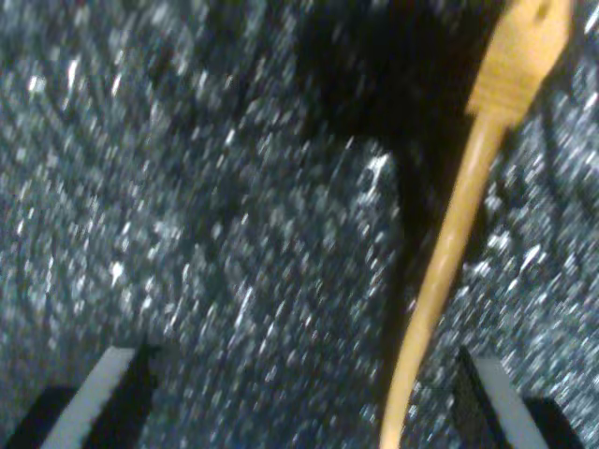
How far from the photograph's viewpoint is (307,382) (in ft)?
0.563

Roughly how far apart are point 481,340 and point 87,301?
11.1 cm

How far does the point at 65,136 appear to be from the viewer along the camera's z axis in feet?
0.442

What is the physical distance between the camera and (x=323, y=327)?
0.523 feet

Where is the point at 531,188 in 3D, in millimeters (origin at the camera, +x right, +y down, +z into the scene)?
(51, -8, 130)

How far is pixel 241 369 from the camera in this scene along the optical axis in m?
0.172

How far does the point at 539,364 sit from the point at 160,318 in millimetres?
107

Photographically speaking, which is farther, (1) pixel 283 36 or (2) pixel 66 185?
(2) pixel 66 185

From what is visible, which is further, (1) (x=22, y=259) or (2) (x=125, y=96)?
(1) (x=22, y=259)

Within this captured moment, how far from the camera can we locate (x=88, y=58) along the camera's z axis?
0.123m

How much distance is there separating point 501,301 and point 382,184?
4.6cm

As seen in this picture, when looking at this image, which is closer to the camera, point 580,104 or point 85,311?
point 580,104

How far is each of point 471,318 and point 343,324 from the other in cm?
3.4

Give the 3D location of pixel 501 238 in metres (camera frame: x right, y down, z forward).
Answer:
(0.047, 0.004, 0.138)

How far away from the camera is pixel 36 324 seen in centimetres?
17.2

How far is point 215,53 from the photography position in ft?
0.395

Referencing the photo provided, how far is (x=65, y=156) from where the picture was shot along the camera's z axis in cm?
13.8

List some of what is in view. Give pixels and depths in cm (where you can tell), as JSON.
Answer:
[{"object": "black bubbled mat", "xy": [205, 235], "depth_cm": 14.7}, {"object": "cable", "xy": [447, 253]}]
